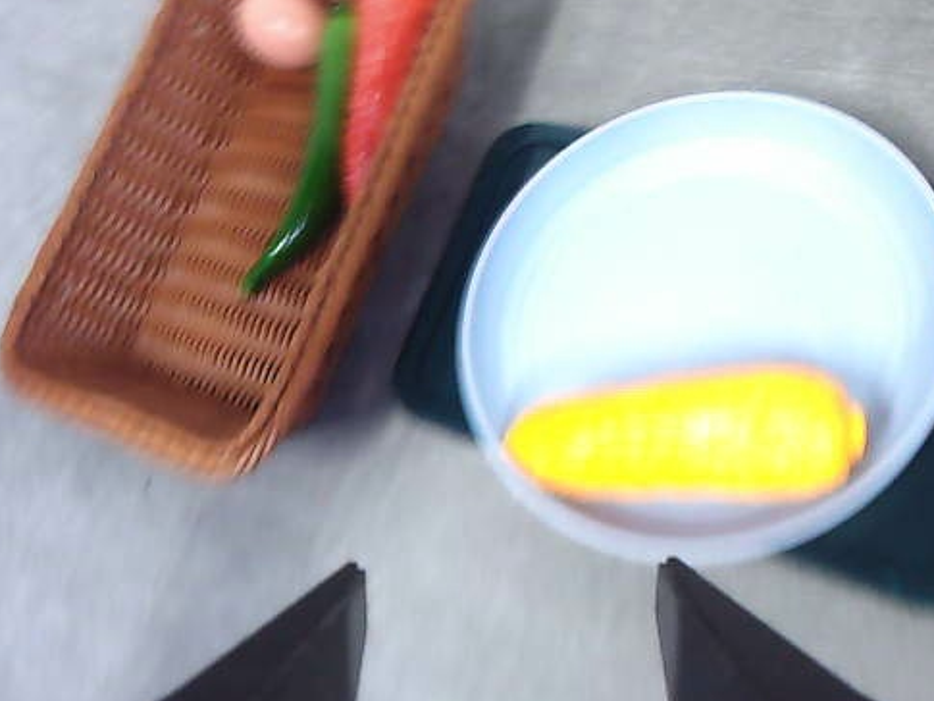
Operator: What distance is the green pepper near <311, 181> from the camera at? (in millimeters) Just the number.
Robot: 444
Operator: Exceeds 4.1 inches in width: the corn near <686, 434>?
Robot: No.
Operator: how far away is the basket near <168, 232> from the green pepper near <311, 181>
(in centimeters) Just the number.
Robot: 11.4
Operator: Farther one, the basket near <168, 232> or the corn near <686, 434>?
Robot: basket
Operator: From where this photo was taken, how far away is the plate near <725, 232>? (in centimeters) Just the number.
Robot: 37.9
